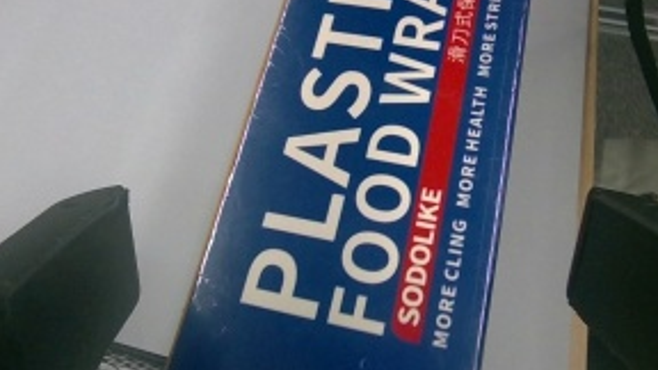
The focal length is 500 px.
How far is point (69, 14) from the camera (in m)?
0.397
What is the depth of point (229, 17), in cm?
38.8
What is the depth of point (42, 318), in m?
0.066
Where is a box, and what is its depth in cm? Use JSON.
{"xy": [373, 236], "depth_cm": 8.9}
